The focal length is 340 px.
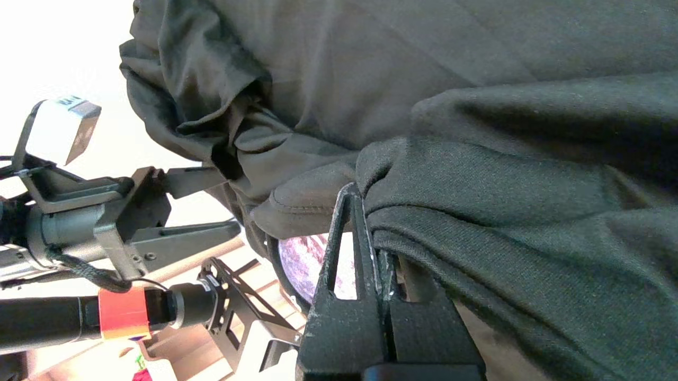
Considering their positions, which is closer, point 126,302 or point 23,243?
point 23,243

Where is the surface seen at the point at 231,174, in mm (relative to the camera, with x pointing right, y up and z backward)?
(-81, 16, -267)

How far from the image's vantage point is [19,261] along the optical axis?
26.2 cm

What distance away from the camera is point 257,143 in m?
0.235

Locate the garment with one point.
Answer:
(503, 175)

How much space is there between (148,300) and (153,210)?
35.1 centimetres

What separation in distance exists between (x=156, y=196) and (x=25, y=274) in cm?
11.0

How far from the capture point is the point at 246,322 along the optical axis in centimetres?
61.1

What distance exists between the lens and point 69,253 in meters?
0.268

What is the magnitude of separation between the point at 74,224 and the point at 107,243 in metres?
0.048

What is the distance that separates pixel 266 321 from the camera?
1.927 ft

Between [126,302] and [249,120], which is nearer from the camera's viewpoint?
[249,120]

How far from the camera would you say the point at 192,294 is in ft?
2.088

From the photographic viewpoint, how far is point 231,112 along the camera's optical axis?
24.7 cm

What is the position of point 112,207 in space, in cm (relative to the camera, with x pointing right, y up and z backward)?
(-16.9, -1.0, -25.9)

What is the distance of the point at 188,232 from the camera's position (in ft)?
0.811

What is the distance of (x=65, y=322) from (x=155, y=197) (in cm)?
30.3
